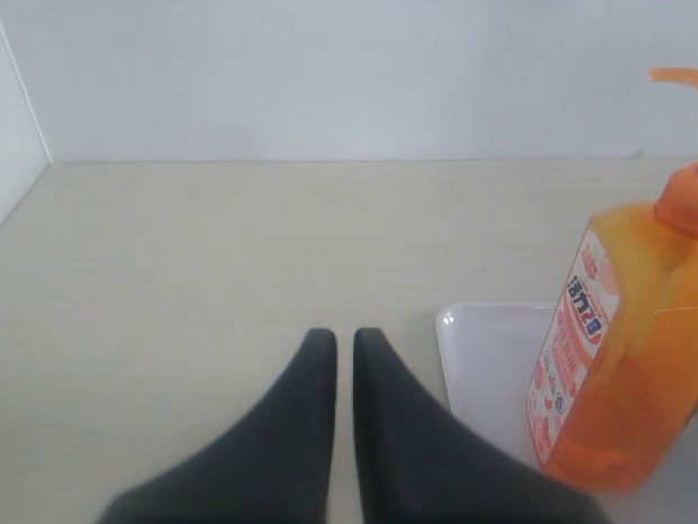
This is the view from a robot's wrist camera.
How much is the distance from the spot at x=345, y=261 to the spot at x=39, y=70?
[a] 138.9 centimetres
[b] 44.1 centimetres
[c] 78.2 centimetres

[b] 44.1 centimetres

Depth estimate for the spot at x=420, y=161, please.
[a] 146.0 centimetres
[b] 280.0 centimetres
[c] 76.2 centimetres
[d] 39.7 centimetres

[c] 76.2 centimetres

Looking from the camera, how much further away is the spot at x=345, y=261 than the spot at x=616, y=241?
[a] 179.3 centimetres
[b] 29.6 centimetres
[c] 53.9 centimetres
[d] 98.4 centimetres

[b] 29.6 centimetres

